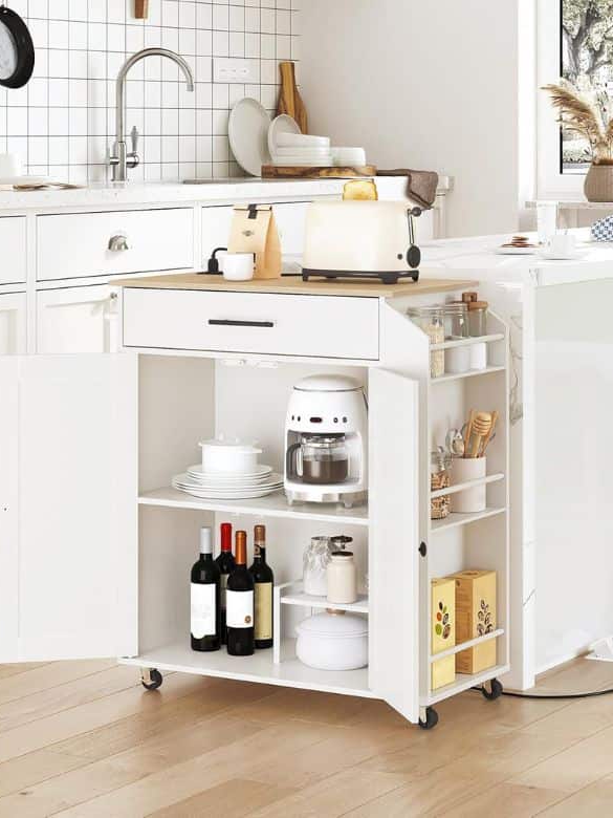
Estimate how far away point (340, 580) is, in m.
4.48
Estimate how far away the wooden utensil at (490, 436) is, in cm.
457.5
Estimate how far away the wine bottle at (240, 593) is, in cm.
465.9
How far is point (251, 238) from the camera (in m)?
4.68
